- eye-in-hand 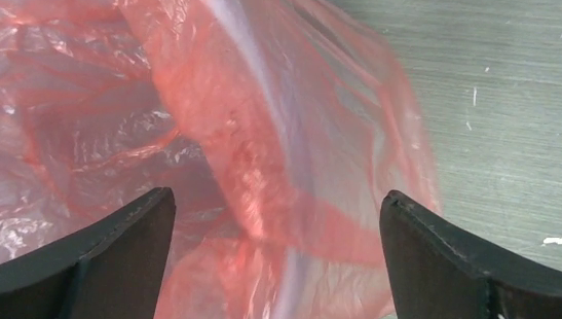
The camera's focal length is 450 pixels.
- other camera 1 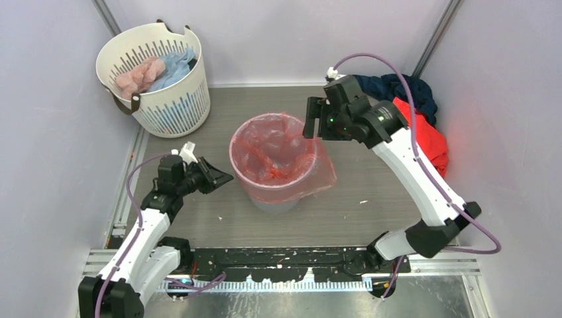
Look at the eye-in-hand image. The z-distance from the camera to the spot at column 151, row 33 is nineteen centimetres.
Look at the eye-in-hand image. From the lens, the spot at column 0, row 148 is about twenty-seven centimetres away.
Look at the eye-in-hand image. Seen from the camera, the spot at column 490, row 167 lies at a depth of forty centimetres.
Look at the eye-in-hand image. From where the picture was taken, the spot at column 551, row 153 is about thirty-nine centimetres away.
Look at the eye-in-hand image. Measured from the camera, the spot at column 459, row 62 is thirty-nine centimetres away.
